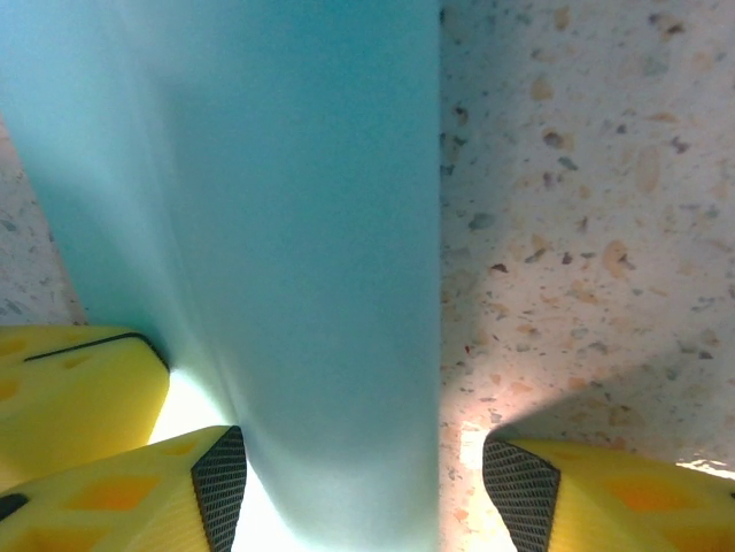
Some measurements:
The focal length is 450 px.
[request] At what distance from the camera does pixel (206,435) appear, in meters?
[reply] 0.083 metres
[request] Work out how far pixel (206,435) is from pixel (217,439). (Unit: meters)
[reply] 0.004 metres
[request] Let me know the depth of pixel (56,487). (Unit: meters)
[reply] 0.065 metres
